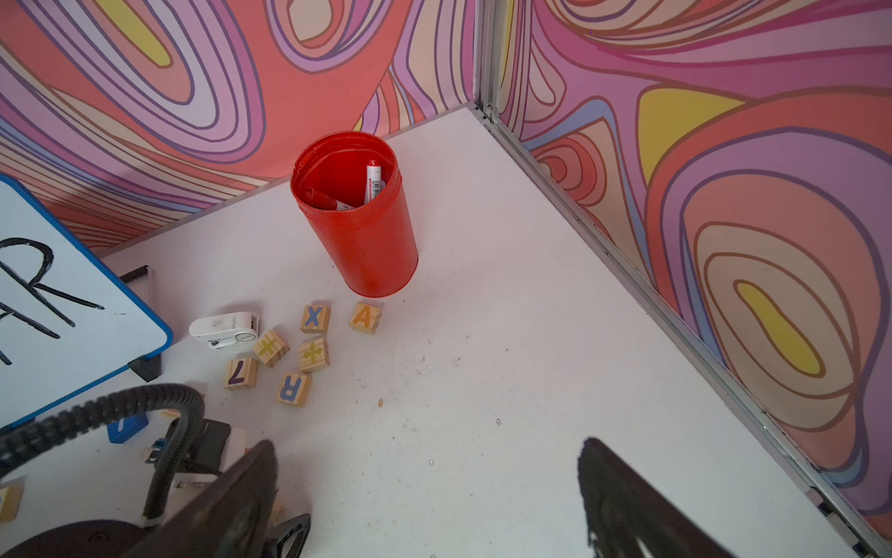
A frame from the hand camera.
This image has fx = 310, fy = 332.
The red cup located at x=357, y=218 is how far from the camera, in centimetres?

28.8 centimetres.

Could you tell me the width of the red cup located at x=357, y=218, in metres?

0.097 metres.

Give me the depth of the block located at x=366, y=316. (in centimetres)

38.3 centimetres.

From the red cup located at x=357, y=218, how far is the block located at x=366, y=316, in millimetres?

135 millimetres.

